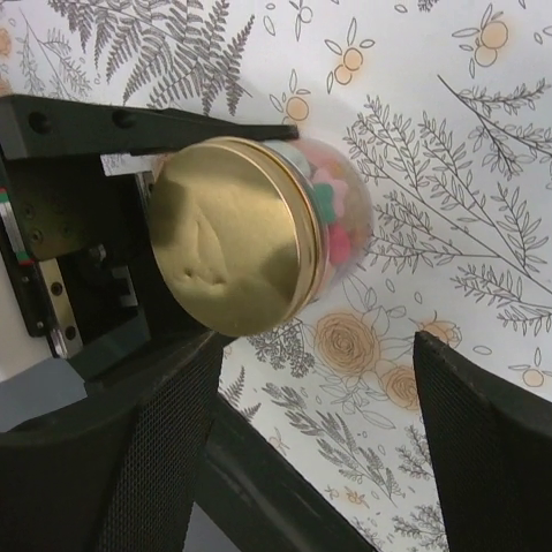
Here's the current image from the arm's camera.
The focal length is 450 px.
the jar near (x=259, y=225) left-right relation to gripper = left
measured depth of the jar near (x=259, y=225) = 17.3 cm
